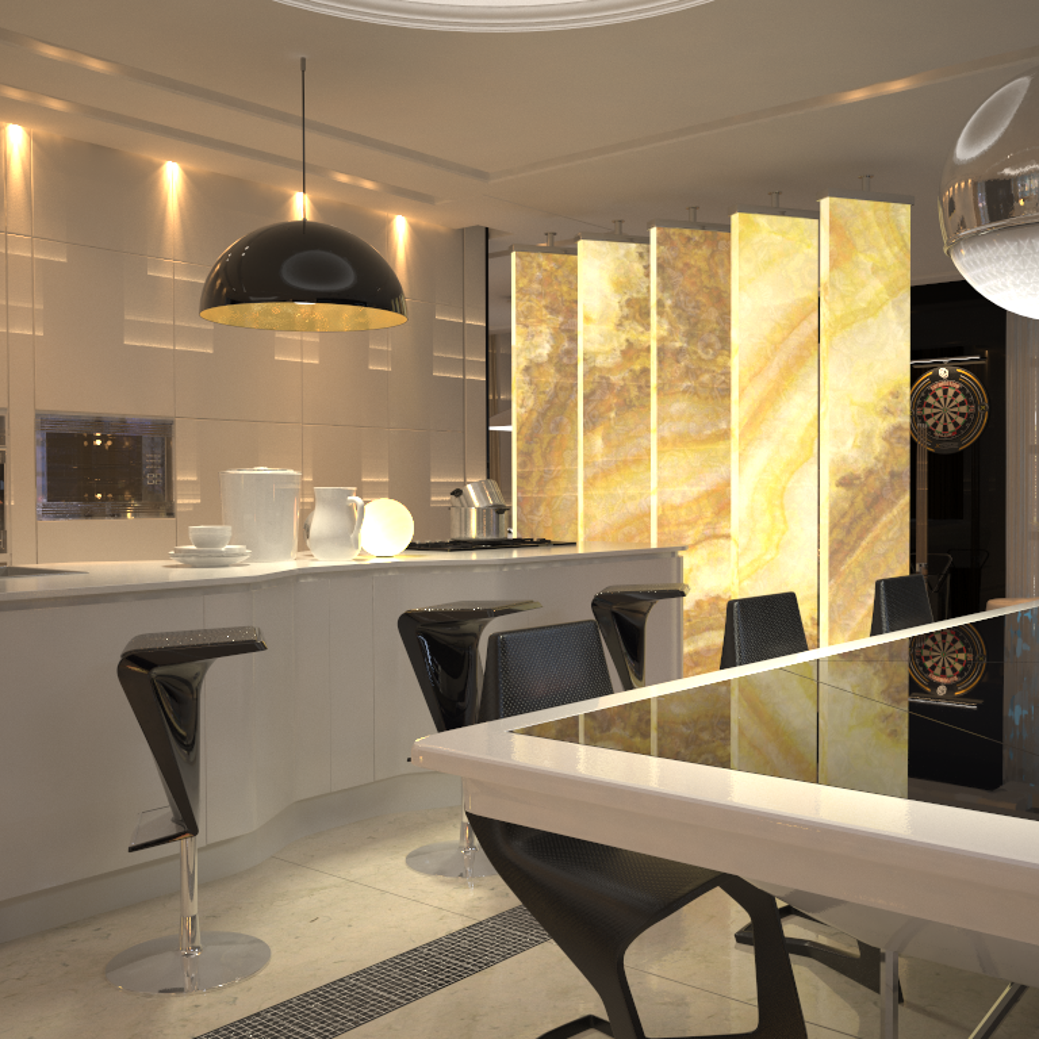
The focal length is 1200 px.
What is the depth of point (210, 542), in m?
3.90
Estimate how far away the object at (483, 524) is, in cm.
519.7
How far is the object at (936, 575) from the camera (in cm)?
888.6
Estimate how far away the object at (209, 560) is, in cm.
393.2
